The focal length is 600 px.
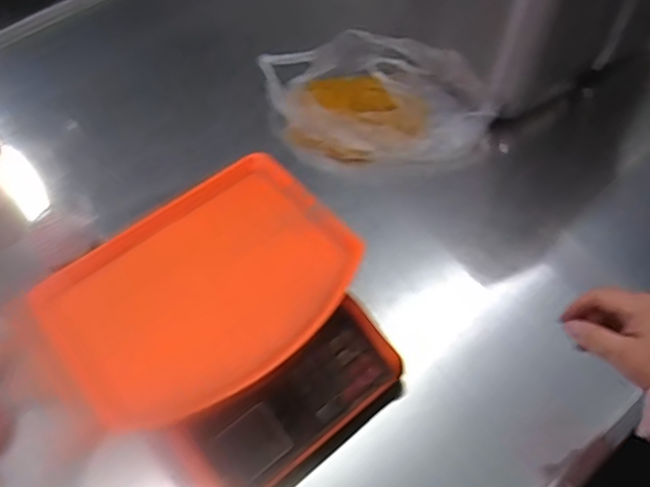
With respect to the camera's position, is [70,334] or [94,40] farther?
[94,40]

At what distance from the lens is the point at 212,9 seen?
62.23 inches

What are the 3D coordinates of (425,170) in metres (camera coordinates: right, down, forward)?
(0.134, -0.098, 0.808)

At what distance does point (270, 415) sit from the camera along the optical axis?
57.0 centimetres

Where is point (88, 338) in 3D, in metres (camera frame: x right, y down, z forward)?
(-0.211, 0.084, 0.536)

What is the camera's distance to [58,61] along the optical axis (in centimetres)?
164.1

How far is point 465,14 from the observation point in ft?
2.713

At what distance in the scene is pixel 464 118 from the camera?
784 mm

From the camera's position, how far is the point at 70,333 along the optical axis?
1.769 feet

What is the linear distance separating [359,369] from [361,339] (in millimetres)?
30

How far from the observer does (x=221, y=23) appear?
5.244 feet

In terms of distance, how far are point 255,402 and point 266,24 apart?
1.247 meters

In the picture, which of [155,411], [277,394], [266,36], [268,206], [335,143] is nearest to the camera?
[155,411]

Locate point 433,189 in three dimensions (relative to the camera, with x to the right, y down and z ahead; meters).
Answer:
(0.146, -0.073, 0.815)

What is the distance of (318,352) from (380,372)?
0.221 feet

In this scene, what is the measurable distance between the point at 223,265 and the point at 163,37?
122.1 centimetres

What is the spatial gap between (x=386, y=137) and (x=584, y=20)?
0.940 feet

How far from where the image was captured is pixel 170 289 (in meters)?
0.582

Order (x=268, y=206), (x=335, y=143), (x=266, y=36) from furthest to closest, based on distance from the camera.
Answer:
(x=266, y=36) > (x=335, y=143) > (x=268, y=206)

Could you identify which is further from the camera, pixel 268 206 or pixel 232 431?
pixel 268 206

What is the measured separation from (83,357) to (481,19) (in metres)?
0.646

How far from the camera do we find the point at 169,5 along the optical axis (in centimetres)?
157.0

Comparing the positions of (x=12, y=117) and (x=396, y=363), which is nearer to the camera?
(x=396, y=363)
